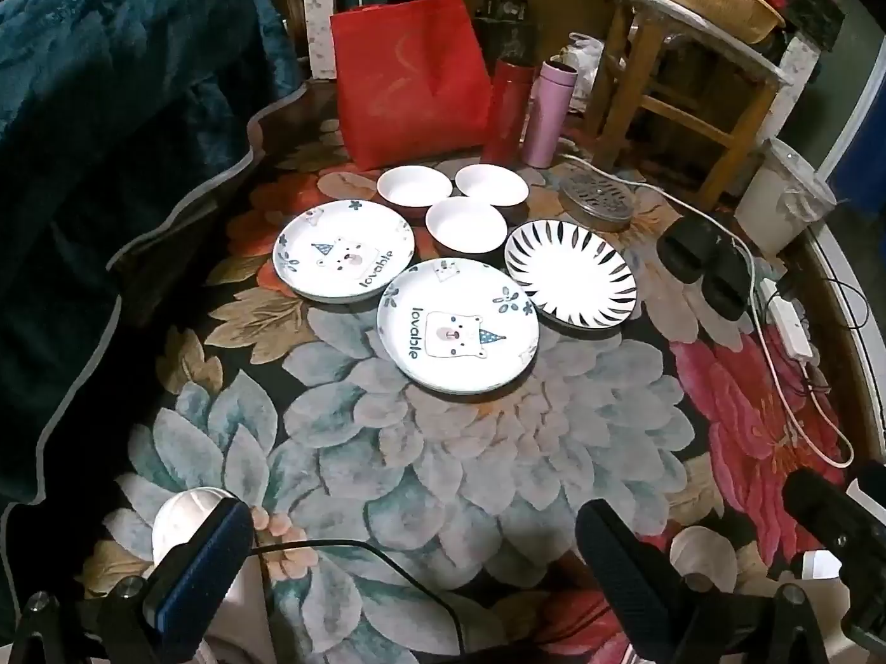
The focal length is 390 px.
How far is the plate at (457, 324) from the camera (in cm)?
45.1
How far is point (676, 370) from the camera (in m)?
0.463
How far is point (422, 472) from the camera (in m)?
0.392
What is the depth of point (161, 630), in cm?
5.8
